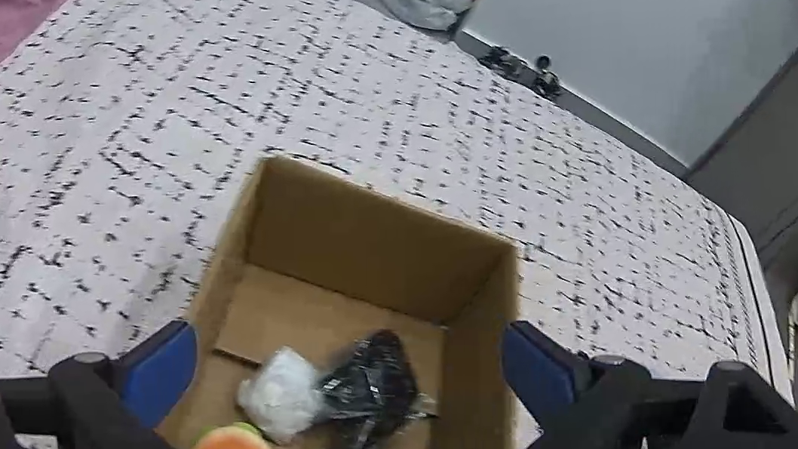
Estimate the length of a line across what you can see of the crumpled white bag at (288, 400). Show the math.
Actual size ~ 4.1 cm
Endpoints: (259, 368), (313, 427)
Size in pixels = sqrt((313 - 259)**2 + (427 - 368)**2) = 80 px
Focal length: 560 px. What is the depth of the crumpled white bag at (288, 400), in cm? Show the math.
Depth = focal length * actual size / size in pixels = 560 * 4.1 / 80 = 28.7 cm
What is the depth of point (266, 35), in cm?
54.6
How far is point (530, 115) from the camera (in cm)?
62.8
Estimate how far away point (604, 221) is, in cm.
55.0
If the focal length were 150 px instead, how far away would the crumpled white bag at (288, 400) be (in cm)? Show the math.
Depth = focal length * actual size / size in pixels = 150 * 4.1 / 80 = 7.7 cm
